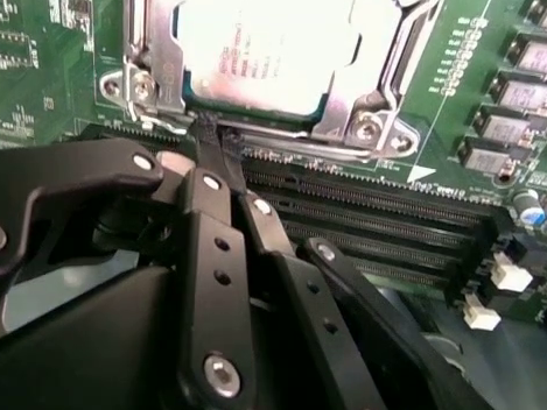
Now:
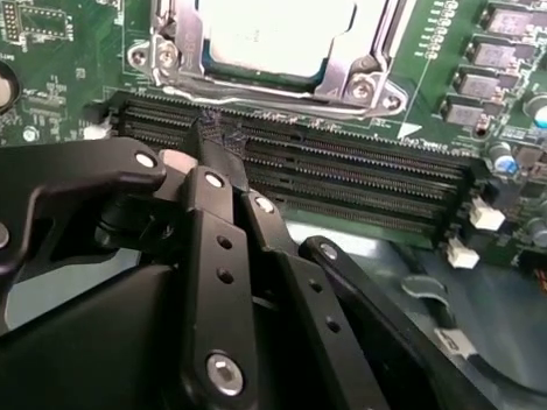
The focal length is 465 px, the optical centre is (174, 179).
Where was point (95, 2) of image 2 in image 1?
[61, 26]
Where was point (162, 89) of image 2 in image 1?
[139, 123]
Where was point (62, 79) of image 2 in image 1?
[28, 110]
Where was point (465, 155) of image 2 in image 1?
[486, 202]
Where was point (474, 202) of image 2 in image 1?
[496, 258]
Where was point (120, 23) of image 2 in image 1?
[90, 50]
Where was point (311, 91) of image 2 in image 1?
[309, 130]
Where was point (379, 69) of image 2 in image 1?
[387, 107]
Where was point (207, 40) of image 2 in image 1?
[187, 71]
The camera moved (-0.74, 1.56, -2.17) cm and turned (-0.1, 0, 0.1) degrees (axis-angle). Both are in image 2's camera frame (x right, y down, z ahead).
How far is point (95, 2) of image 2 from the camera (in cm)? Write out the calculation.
In image 1: (61, 26)
Lens distortion: small
Corrected for the turn = (61, 26) rotated by (0.1, 0, -0.1) degrees = (61, 25)
Disparity in x = 61 - 95 = -34 px
Pixels from centre = 61 - 174 = -113 px
Depth = (focal length * move right - pixels from centre * move ahead) / disparity = (465 * (-0.74) - (-113) * (-2.17)) / (-34) = (-344.1 - 245.21) / (-34) = -589.31 / (-34) = 17.3 cm
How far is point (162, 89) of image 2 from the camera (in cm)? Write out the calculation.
In image 1: (139, 123)
Lens distortion: small
Corrected for the turn = (139, 123) rotated by (0.1, 0, -0.1) degrees = (139, 122)
Disparity in y = 122 - 89 = 33 px
Pixels from centre = 122 - 179 = -57 px
Depth = (focal length * move down - pixels from centre * move ahead) / disparity = (465 * 1.56 - (-57) * (-2.17)) / 33 = (725.4 - 123.69) / 33 = 601.71 / 33 = 18.2 cm
